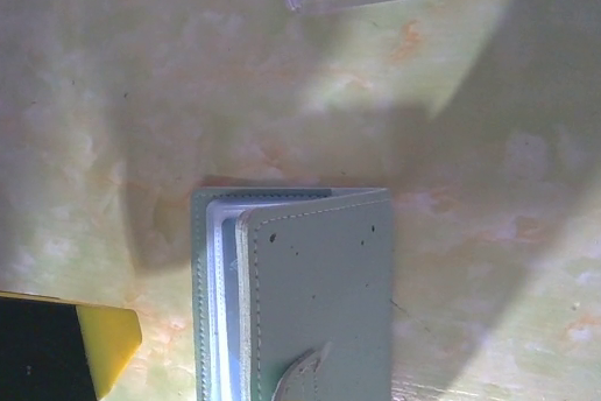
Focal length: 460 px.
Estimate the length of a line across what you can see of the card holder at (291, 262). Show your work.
Physical span ≈ 7.7 cm
Edges: (193, 310), (390, 310)
Span in the image = 390 − 193 = 197 px
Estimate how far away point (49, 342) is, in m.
0.15
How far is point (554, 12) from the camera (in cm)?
14.6
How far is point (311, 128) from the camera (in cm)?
17.5
